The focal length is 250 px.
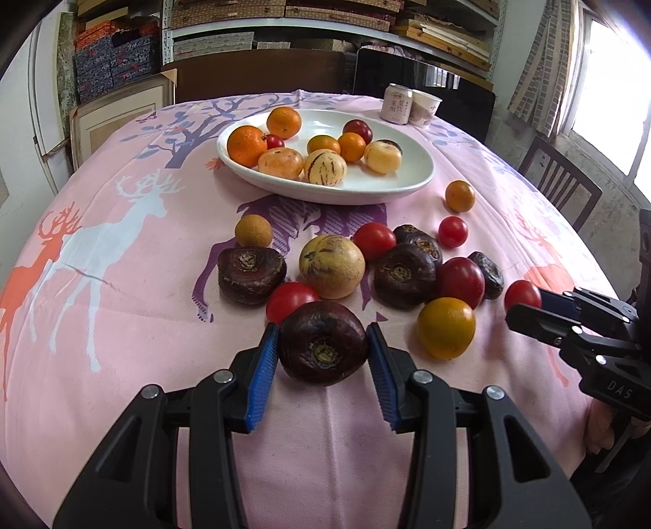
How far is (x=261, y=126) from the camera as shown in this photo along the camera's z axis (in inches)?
11.95

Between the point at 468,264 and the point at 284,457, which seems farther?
the point at 468,264

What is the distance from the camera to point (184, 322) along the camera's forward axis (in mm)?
136

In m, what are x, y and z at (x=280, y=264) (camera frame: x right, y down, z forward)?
(-0.025, -0.002, 0.151)

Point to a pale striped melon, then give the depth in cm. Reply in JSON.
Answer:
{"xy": [332, 267], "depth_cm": 13.8}

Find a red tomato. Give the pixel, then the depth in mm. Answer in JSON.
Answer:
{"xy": [291, 299], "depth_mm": 131}

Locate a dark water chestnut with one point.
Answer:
(324, 348)

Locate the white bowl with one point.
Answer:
(407, 187)

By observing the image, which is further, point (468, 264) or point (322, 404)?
point (468, 264)

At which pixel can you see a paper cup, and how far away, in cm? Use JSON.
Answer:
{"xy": [425, 107], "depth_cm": 44.0}

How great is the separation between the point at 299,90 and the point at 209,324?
68.3cm

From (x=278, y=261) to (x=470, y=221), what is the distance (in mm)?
223

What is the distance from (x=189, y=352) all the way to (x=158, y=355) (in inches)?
0.81

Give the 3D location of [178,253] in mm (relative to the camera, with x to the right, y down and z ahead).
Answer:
(-110, -11, 170)

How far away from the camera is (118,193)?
208 millimetres

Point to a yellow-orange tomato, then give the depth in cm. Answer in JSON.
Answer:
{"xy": [446, 328], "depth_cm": 12.2}

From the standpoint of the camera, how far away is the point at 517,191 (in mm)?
329

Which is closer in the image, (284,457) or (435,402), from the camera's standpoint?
(435,402)

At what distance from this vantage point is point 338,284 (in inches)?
5.52

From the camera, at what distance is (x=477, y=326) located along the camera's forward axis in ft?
0.510

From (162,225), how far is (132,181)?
118 mm

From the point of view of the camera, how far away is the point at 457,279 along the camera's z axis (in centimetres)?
14.3

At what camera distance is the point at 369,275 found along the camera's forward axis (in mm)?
178
